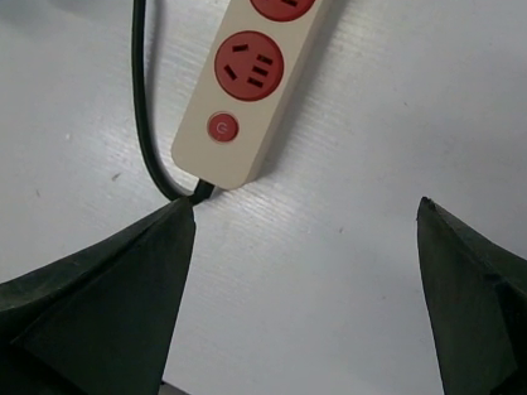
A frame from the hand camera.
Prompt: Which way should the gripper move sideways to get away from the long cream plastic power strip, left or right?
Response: right

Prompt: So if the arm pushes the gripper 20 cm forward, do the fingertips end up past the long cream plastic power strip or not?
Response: yes

